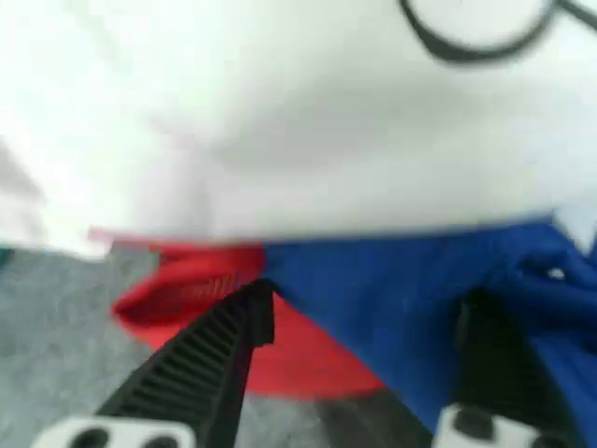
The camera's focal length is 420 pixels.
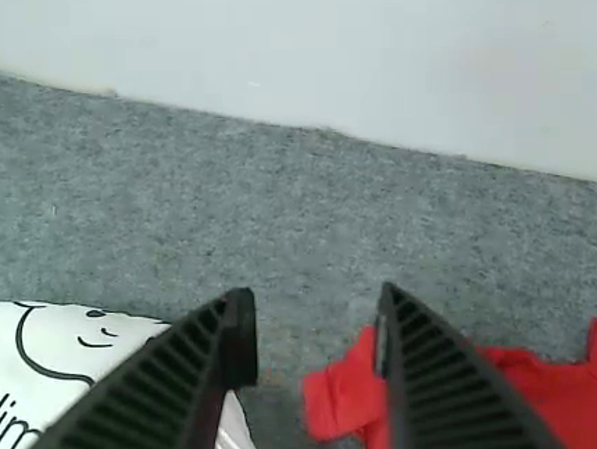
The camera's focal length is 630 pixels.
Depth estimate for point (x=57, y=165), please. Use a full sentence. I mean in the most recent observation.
The distance between the lens and point (x=57, y=165) is 474mm.
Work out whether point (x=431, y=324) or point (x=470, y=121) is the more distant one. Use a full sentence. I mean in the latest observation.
Of point (x=431, y=324) and point (x=470, y=121), the more remote from the camera is point (x=470, y=121).
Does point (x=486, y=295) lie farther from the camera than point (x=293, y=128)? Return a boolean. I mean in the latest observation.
False
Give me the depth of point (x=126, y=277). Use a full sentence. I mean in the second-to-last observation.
The estimated depth of point (x=126, y=277) from the camera is 158mm.
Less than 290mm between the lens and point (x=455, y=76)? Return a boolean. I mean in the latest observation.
False
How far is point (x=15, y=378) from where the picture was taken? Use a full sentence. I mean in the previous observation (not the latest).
Point (x=15, y=378) is at a depth of 167mm.
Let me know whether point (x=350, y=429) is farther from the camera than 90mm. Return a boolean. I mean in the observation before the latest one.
True
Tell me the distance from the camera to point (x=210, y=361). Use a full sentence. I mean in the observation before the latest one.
From the lens, point (x=210, y=361) is about 95mm away.
